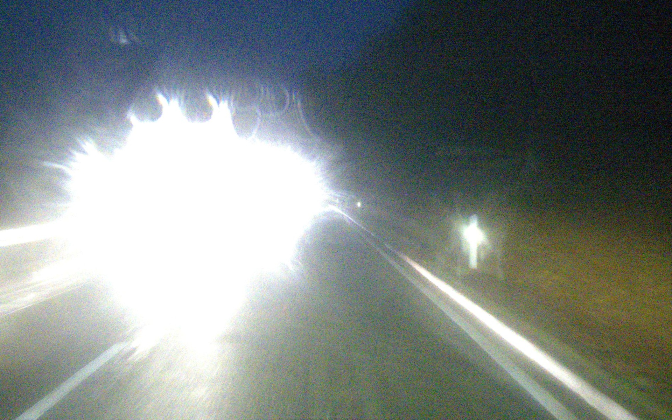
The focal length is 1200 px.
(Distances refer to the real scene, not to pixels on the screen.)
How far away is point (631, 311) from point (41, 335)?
608 cm

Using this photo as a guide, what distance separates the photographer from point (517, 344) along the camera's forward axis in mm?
12204

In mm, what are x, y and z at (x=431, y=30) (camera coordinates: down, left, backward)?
(-6001, -3360, -41267)

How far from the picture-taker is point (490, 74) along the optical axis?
4620 cm

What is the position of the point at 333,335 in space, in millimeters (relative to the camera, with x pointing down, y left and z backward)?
(1377, 1, -12855)

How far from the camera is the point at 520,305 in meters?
14.9

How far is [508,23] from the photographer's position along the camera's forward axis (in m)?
35.2

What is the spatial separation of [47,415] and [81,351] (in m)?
2.98

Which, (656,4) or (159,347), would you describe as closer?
(159,347)

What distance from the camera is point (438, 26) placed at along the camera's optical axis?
3887 centimetres

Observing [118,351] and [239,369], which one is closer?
[239,369]

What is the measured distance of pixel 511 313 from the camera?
13834 mm

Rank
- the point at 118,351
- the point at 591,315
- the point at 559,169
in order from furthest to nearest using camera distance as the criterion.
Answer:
the point at 559,169, the point at 591,315, the point at 118,351

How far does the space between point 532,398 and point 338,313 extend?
600 centimetres

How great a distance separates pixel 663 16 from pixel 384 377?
1528cm

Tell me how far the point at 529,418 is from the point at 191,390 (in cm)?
259

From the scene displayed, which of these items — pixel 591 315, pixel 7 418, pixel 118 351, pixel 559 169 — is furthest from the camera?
pixel 559 169

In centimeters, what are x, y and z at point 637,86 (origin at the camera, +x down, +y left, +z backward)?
(-272, -695, -2741)

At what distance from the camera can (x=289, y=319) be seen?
14320 millimetres

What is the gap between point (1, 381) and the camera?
972cm

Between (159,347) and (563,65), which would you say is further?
(563,65)

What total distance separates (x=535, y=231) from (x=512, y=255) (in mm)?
1391

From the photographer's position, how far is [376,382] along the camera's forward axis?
9648mm
